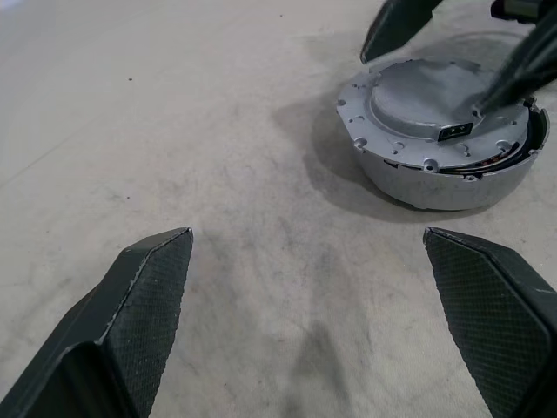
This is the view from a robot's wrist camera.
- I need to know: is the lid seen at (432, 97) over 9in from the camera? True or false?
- False
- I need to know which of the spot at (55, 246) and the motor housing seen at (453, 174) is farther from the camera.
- The spot at (55, 246)
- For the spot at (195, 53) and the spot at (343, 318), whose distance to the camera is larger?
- The spot at (195, 53)
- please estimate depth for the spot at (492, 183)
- Around 6.1in
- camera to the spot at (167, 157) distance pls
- Around 9.5in
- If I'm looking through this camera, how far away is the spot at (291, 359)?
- Around 5.7in
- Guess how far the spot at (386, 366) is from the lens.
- Around 5.4in
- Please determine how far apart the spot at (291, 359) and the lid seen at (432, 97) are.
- Around 5.7in
